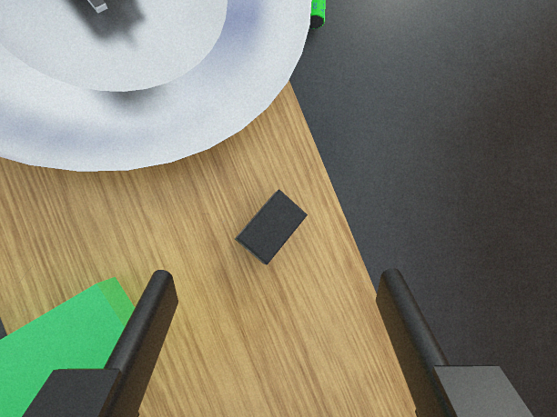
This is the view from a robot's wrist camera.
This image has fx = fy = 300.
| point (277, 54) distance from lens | 19.1 cm |
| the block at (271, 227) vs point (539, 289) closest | the block at (271, 227) |
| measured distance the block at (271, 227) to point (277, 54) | 11.1 cm |
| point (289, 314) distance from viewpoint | 19.3 cm |
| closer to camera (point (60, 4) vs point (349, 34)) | point (60, 4) |
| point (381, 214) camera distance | 21.8 cm |
